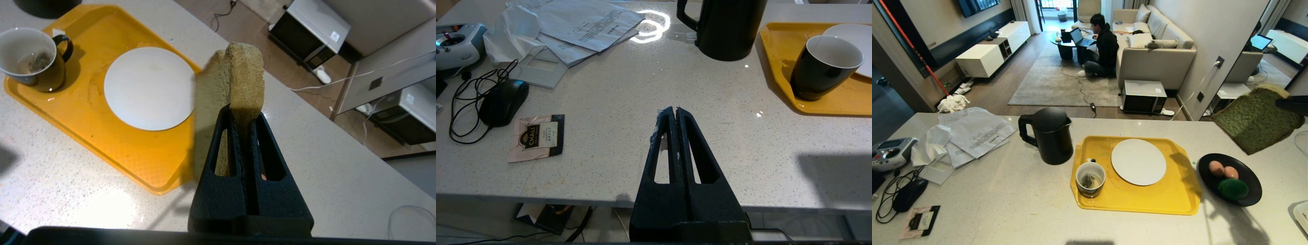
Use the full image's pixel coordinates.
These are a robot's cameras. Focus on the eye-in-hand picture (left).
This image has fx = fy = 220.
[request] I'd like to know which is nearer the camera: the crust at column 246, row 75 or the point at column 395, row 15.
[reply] The crust at column 246, row 75 is nearer.
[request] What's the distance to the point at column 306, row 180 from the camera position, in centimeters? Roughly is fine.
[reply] Depth: 58 cm.
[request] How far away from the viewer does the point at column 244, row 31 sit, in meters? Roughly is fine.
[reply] 1.75 m from the camera.
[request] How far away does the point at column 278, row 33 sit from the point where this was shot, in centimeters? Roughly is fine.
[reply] About 175 cm from the camera.
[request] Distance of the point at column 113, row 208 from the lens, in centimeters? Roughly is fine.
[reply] Looks like 43 cm.
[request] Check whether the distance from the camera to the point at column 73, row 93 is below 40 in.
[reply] Yes
